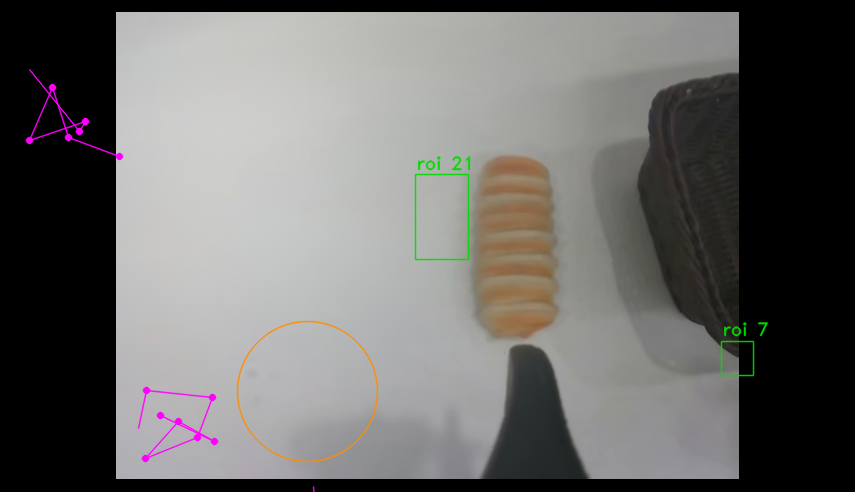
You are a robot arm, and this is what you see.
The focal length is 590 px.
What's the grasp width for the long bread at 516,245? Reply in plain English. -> 6.2 cm or so.
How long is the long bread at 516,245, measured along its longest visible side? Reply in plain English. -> close to 14.8 cm
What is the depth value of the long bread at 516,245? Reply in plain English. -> I'd estimate 45.6 cm.
